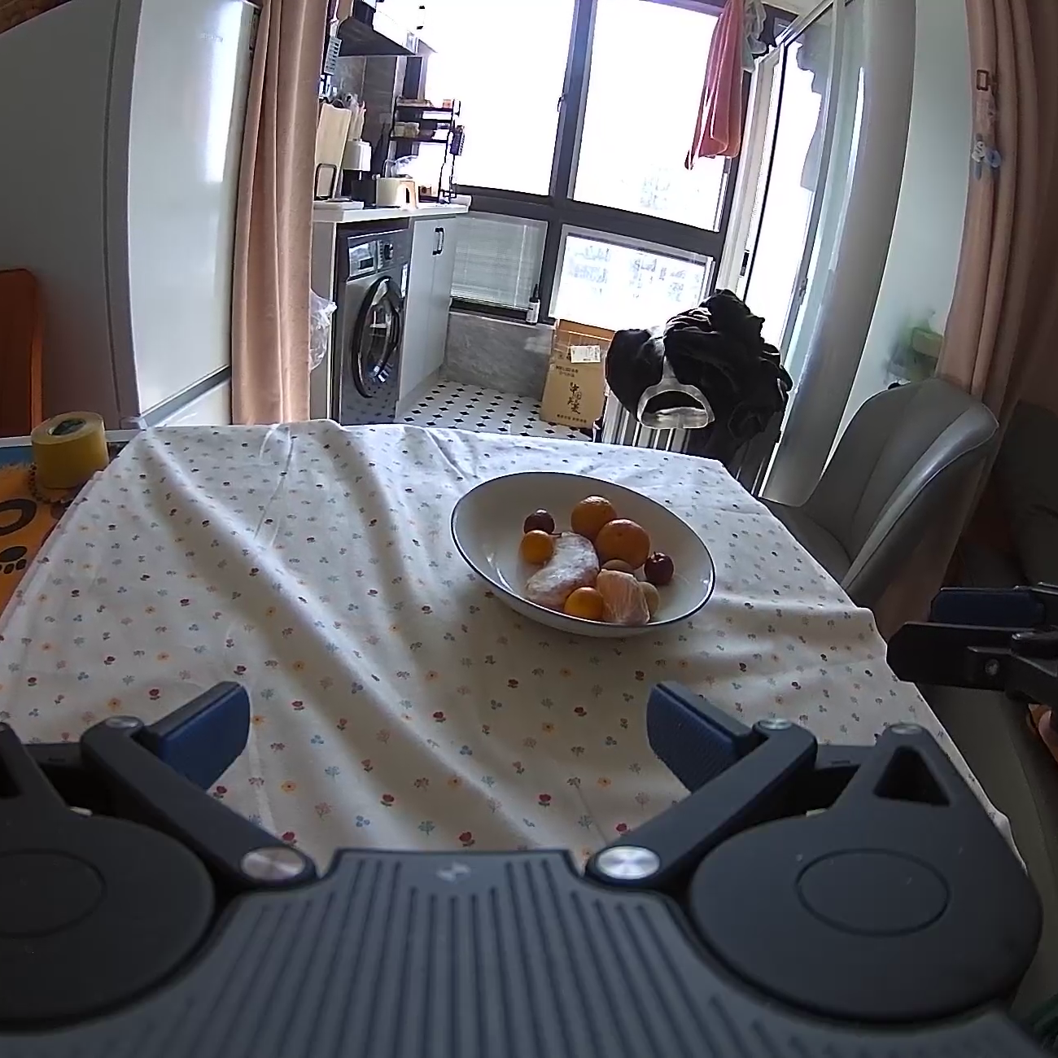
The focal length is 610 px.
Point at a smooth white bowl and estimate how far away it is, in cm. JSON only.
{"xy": [491, 512], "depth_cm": 49.7}
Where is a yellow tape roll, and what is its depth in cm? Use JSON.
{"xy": [71, 449], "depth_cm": 49.9}
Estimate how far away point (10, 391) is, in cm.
85.7
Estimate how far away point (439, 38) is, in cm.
205.6
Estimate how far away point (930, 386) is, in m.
1.006
